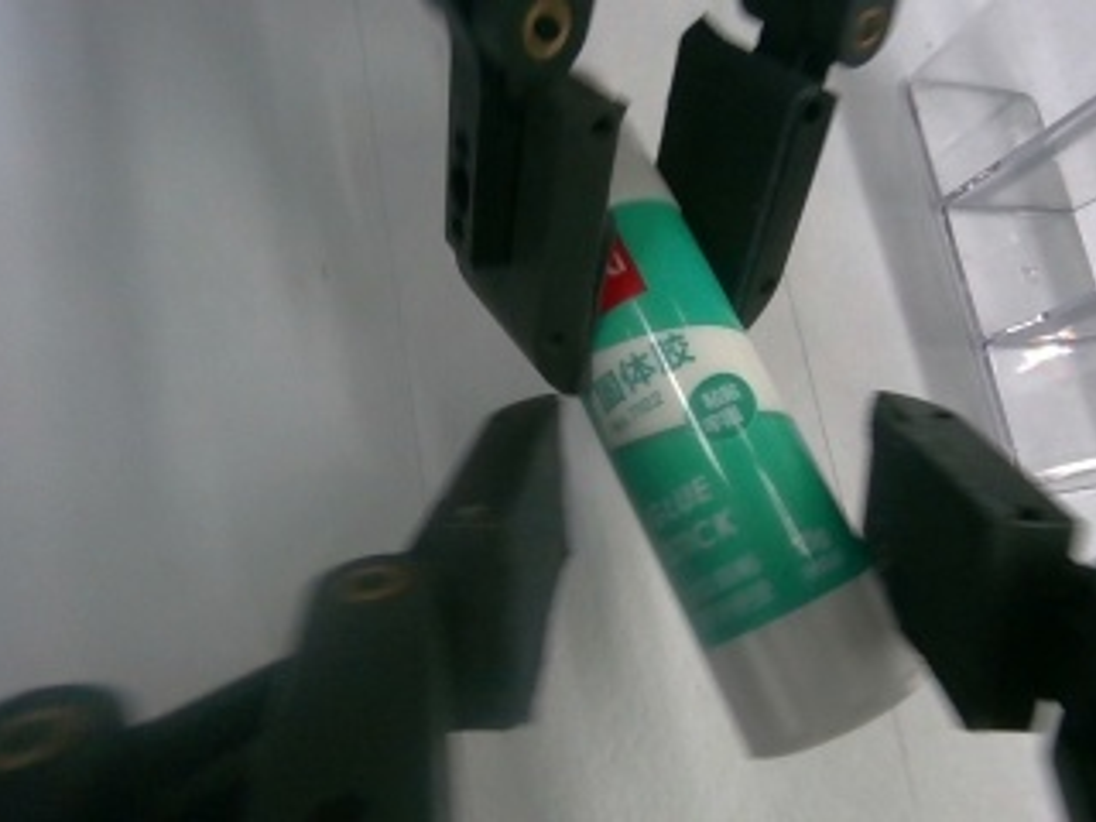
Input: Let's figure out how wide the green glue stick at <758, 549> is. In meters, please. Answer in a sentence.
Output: Width-wise, the green glue stick at <758, 549> comes in at 0.022 m.
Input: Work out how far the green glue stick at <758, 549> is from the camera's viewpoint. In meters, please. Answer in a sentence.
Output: The green glue stick at <758, 549> lies at roughly 0.089 m from the camera.
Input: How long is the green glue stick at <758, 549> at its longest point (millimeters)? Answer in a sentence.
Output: From one end to the other, the green glue stick at <758, 549> is roughly 64 mm.
